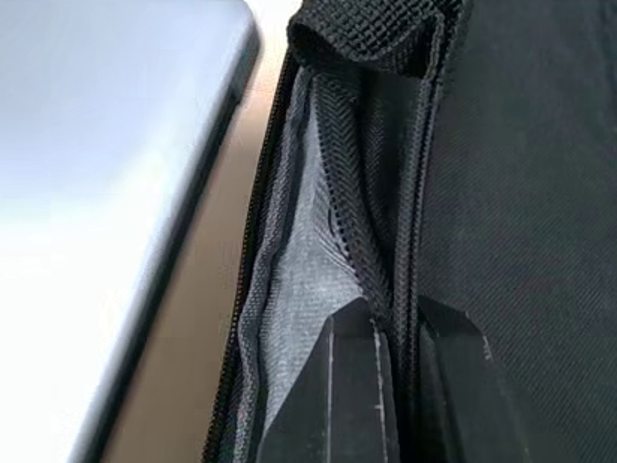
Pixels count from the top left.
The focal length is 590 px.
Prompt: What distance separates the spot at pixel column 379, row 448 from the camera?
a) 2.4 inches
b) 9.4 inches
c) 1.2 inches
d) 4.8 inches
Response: a)

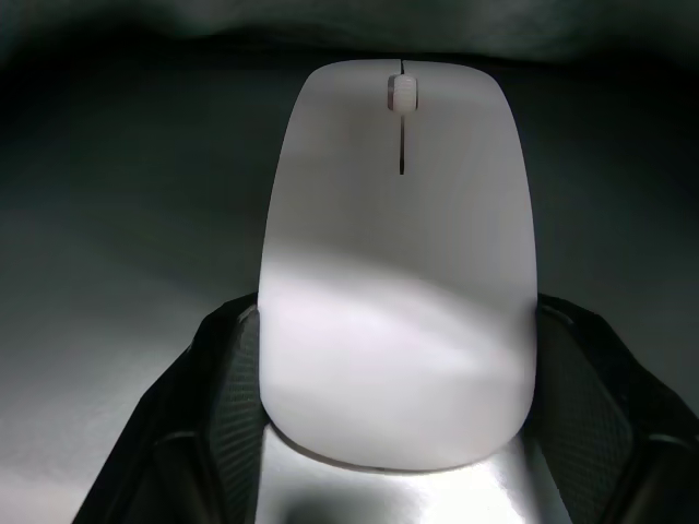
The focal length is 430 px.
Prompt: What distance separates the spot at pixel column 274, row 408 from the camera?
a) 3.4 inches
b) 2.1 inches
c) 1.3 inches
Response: a)

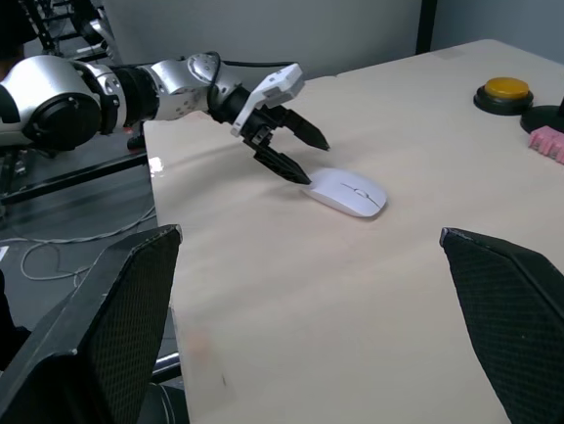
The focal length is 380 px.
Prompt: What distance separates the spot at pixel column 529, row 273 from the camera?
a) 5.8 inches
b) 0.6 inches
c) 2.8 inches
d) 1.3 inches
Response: c)

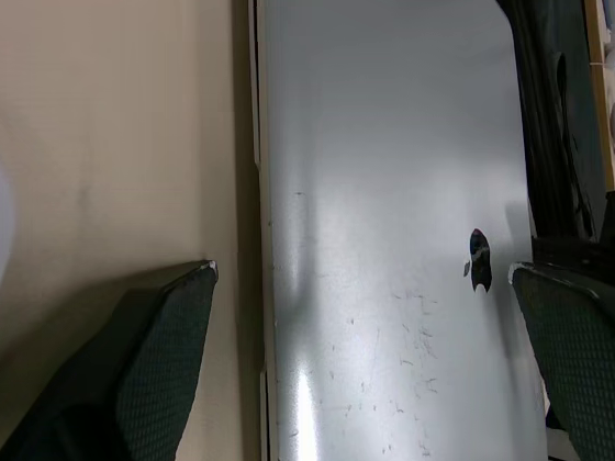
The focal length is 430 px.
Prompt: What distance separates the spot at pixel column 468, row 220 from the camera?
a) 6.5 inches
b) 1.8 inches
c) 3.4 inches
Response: a)

